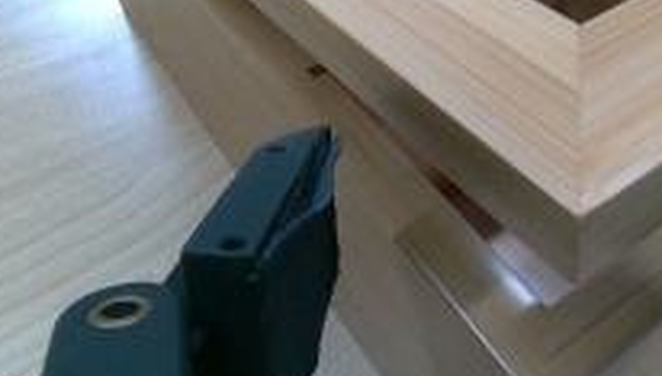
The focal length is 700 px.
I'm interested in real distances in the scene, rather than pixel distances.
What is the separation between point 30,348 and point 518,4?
162mm

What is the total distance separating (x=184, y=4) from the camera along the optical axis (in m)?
0.187

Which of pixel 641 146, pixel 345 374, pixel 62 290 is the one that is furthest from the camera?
pixel 62 290

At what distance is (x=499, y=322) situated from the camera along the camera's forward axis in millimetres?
107

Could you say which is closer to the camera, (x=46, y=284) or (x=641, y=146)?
(x=641, y=146)

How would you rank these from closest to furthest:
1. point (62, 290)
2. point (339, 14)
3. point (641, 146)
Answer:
point (641, 146), point (339, 14), point (62, 290)

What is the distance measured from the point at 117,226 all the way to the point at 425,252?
0.135 metres

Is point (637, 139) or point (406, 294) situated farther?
point (406, 294)

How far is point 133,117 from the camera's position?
0.812ft

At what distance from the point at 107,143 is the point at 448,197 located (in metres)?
0.163

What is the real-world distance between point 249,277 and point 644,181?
0.136 feet

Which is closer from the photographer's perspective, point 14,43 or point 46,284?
point 46,284

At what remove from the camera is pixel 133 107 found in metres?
0.251

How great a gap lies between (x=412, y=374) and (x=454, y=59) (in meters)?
0.086

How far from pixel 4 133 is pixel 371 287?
0.163 m

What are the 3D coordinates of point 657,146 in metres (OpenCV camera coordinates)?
(0.034, -0.004, 0.069)

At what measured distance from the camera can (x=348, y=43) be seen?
92 mm

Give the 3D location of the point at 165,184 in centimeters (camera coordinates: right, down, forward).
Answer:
(-5.0, -0.1, 22.7)

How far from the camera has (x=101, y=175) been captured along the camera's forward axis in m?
0.233

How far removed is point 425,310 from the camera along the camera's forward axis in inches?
4.74

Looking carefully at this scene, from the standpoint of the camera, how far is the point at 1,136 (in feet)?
0.814

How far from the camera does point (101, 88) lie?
0.845 ft

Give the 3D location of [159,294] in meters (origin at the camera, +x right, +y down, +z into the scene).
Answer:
(-0.016, 0.010, 0.073)
